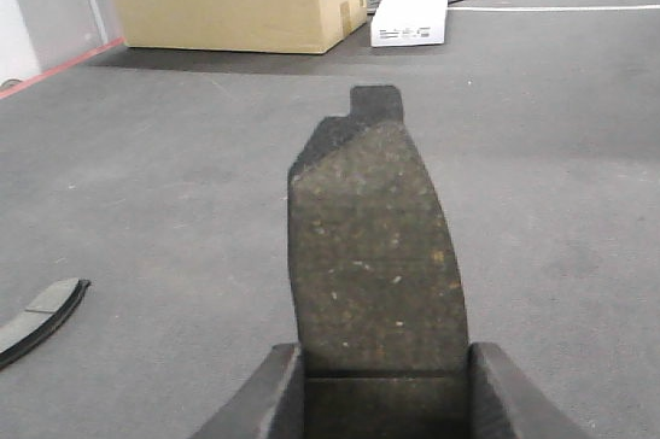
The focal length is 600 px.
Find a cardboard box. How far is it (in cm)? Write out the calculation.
Location: (229, 10)
Edge pixels: (117, 10), (366, 10)
Apparent span = 366 − 117 = 249 px
Physical span ≈ 50.9 cm
Depth = focal length × physical span ÷ apparent span = 600 × 50.9 ÷ 249 = 122.7 cm
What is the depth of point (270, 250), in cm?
59.3
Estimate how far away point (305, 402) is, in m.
0.115
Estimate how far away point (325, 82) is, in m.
1.013
